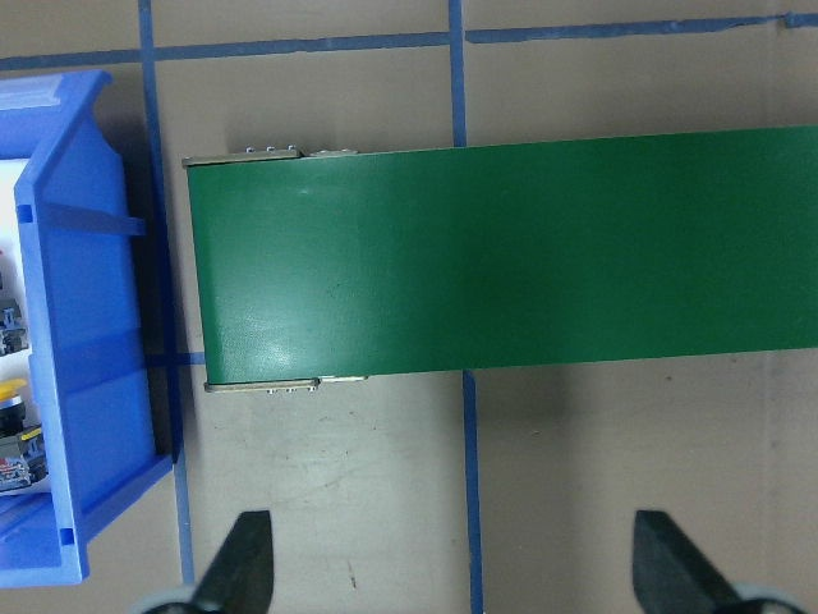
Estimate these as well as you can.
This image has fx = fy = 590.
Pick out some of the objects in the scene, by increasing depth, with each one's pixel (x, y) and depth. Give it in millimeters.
- blue plastic bin: [90, 388]; 393 mm
- green conveyor belt: [699, 243]; 401 mm
- gray electrical component: [22, 449]; 430 mm
- yellow push button: [9, 389]; 433 mm
- gray electrical component: [13, 334]; 436 mm

